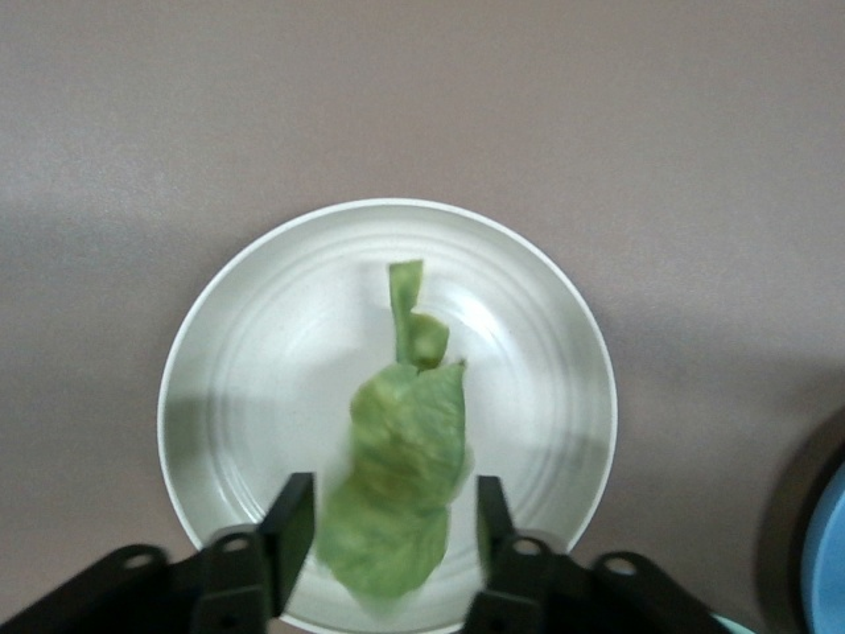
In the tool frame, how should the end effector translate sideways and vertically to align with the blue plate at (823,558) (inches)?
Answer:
To line the gripper up with the blue plate at (823,558) in its own frame, it should move 8.2 in right and 2.5 in down.
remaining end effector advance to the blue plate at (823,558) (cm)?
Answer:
Along where the gripper points, the separation between its tips and the blue plate at (823,558) is 8.4 cm.
